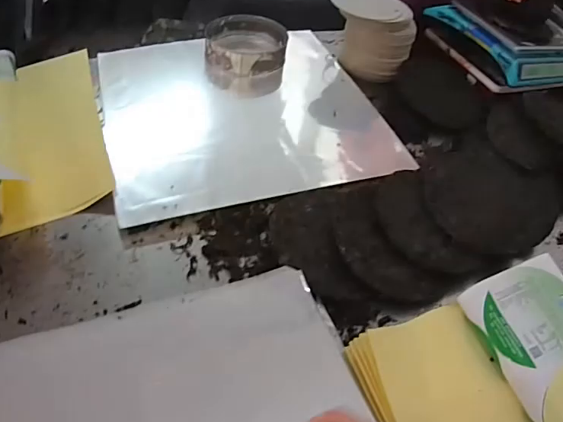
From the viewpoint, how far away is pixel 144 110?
2.645ft

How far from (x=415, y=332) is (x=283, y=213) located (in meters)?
0.252

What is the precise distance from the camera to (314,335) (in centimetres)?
55.5

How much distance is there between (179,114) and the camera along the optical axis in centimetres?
82.1

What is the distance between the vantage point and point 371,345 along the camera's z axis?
529 mm

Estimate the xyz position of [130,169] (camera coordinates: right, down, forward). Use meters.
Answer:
(-0.233, -0.066, 0.699)

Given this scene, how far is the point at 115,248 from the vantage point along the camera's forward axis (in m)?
0.635

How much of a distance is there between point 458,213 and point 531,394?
0.939 feet

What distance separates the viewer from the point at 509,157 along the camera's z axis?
30.01 inches

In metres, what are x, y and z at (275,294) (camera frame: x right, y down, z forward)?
(-0.008, 0.104, 0.577)

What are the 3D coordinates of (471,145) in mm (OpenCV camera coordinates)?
(343, -122, 800)

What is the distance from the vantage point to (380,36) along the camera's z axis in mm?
898

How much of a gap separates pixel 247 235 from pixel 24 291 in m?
0.329

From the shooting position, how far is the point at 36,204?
0.645 m

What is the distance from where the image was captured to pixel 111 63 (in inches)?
35.62
